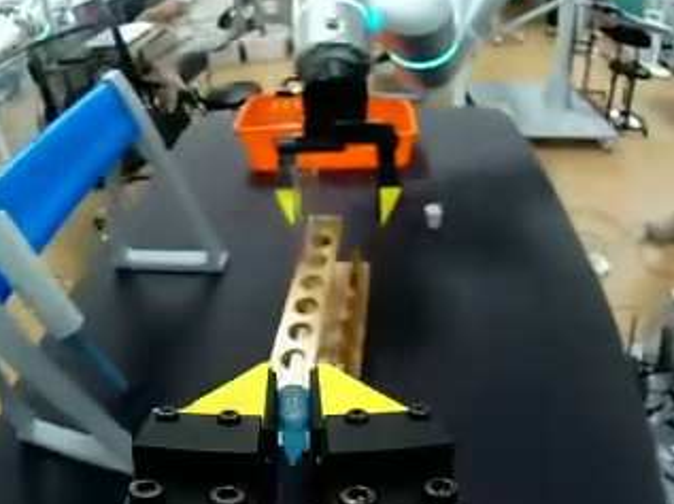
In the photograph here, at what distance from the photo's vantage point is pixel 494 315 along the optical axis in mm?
489

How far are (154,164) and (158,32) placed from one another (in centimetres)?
213.7

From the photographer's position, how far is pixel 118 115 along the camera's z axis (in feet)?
1.33

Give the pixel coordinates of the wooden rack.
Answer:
[324,290]

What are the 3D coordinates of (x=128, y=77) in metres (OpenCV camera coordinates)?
(-0.867, -0.720, 1.643)

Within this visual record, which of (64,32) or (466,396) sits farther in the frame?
(64,32)

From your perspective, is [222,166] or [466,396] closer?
[466,396]

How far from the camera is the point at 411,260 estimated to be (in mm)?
568

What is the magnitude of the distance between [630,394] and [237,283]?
476mm

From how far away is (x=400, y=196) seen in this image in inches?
26.52

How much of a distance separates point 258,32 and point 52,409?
3931 millimetres

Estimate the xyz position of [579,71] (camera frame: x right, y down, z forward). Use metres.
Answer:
(2.088, -1.437, 3.197)

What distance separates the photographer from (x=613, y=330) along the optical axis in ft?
1.47

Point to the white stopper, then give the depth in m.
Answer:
(432, 217), 0.604 m

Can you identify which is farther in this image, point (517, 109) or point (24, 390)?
point (517, 109)

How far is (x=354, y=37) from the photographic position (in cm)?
48.0

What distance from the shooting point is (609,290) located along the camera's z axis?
1474 millimetres

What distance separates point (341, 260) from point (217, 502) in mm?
510

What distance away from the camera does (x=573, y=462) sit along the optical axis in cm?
34.3

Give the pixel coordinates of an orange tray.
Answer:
[266,139]
